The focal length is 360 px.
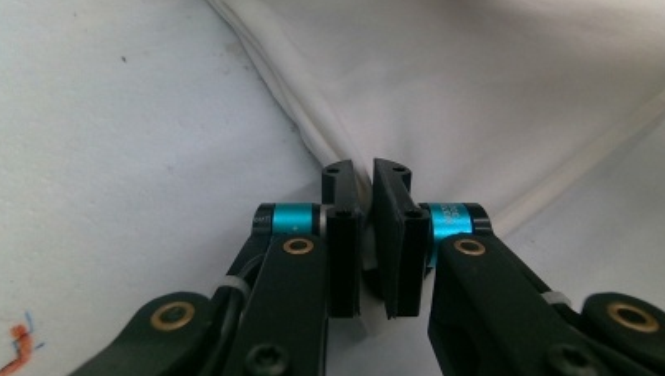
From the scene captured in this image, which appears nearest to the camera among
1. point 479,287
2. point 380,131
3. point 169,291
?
point 479,287

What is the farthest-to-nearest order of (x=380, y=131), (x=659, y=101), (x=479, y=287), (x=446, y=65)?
(x=659, y=101) > (x=446, y=65) > (x=380, y=131) > (x=479, y=287)

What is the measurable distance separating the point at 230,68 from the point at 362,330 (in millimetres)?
103

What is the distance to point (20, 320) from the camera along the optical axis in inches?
3.24

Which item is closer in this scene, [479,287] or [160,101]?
[479,287]

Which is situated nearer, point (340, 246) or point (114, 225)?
point (340, 246)

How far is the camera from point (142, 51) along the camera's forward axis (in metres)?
0.130

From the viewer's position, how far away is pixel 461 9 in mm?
168

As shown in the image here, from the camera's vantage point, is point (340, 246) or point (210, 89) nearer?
point (340, 246)

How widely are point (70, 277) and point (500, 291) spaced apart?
99 millimetres

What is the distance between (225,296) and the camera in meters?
0.064

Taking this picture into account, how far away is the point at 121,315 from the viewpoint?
87 millimetres

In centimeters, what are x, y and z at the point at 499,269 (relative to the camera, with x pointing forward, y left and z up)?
(6.5, -3.0, -1.5)

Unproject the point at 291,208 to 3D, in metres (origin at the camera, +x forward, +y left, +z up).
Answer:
(0.082, 0.009, -0.005)

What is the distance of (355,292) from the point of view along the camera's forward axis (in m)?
0.081

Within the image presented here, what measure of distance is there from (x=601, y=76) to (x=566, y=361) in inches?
6.87

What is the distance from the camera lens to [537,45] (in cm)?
17.0

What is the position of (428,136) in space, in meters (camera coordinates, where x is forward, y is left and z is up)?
(0.120, -0.032, 0.017)

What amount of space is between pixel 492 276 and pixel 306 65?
0.099 metres

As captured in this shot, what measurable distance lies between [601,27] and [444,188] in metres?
0.153

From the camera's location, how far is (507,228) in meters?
0.119

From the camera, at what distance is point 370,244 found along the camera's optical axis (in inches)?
3.82
